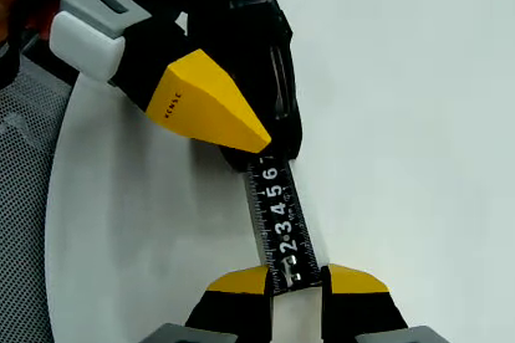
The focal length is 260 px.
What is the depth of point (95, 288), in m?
0.114
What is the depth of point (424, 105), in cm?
17.7
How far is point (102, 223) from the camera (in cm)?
13.7
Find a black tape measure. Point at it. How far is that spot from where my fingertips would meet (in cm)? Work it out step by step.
Where the fingertips would meet: at (305, 256), depth ≈ 12.5 cm
Black tape measure: at (276, 214), depth ≈ 12.0 cm
Forward = object depth - fingertip depth = 12.0 - 12.5 = -0.5 cm
Right of the fingertips ≈ -1.4 cm
Down from the fingertips ≈ -2.5 cm
Distance = sqrt(forward^2 + right^2 + down^2) = sqrt((-0.5)^2 + (-1.4)^2 + (-2.5)^2) = 2.9 cm
